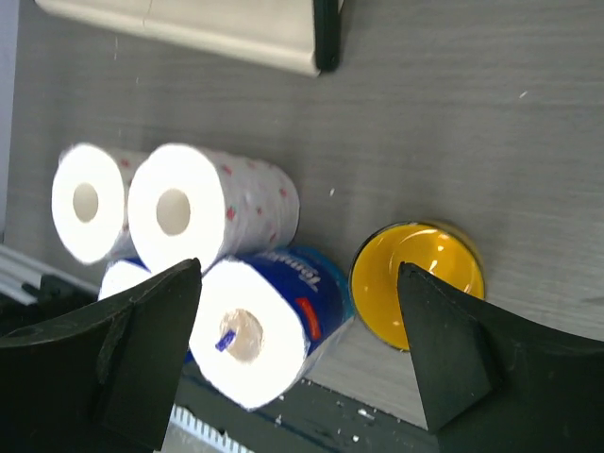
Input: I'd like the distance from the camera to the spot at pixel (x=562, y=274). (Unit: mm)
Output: 273
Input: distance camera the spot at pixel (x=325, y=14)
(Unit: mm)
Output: 299
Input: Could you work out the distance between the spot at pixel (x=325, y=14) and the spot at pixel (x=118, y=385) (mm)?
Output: 306
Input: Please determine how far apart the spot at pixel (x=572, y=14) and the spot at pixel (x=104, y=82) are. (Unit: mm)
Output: 520
